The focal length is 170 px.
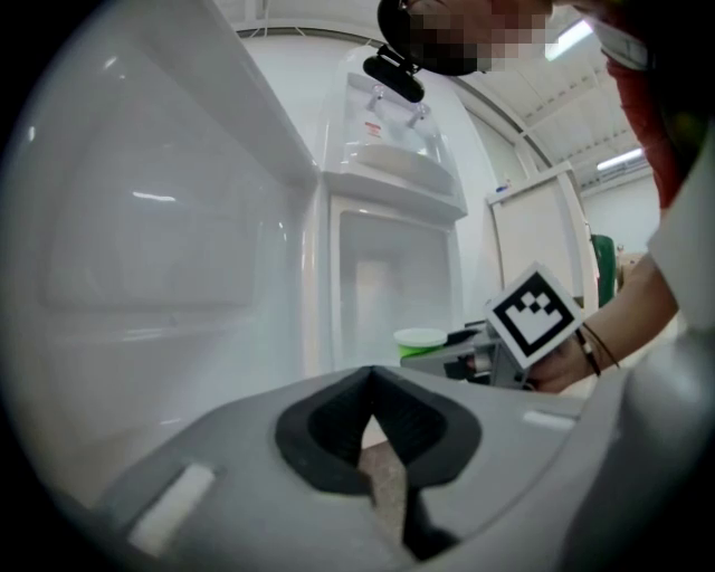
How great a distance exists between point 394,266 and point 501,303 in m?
0.327

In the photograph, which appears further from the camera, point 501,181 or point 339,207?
point 501,181

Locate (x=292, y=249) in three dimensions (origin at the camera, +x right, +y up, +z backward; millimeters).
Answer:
(-74, 35, -164)

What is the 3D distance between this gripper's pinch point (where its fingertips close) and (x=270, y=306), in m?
0.105

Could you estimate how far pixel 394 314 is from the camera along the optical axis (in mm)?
419

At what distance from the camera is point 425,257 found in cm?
36.7

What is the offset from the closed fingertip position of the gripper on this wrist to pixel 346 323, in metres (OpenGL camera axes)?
(-0.047, -0.035, -0.260)

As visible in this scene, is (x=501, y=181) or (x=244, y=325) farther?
(x=501, y=181)

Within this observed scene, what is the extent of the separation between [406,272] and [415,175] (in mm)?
245

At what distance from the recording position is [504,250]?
2.426 ft

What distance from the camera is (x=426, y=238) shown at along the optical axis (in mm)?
337

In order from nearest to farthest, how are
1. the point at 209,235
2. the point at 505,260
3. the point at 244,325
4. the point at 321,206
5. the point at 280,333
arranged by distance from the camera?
the point at 209,235 → the point at 244,325 → the point at 280,333 → the point at 321,206 → the point at 505,260

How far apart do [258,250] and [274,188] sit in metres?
0.068

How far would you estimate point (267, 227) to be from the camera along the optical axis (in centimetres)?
14.1

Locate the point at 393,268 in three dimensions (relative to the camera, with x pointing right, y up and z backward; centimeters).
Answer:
(7.6, 4.0, -43.2)

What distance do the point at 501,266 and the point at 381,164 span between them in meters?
0.869

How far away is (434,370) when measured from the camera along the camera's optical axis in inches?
6.19

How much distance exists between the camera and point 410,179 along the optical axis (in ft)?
0.756

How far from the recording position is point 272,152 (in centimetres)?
11.9

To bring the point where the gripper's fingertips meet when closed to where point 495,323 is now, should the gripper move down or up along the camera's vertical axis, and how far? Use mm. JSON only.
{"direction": "up", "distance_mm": 22}

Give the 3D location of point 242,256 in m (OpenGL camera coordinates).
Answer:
(-0.100, 0.023, -0.120)

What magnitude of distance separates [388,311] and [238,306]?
13.37 inches

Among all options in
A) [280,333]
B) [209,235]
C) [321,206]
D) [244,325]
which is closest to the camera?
[209,235]

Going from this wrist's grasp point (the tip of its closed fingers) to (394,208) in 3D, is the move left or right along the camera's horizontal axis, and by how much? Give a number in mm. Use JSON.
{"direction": "right", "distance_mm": 44}

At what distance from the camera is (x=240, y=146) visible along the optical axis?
3.69 inches

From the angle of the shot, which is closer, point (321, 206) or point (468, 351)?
point (468, 351)
